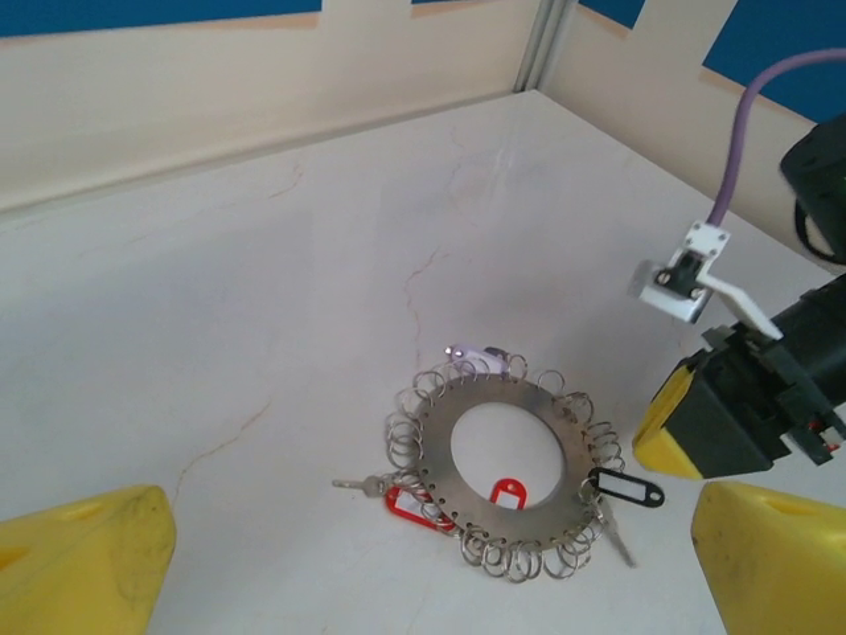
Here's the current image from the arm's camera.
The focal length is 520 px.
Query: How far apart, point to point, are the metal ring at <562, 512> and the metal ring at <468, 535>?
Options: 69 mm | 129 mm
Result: 69 mm
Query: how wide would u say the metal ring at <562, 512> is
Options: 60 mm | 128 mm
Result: 128 mm
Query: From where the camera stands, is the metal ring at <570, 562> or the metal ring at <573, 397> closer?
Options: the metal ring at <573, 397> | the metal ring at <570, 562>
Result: the metal ring at <570, 562>
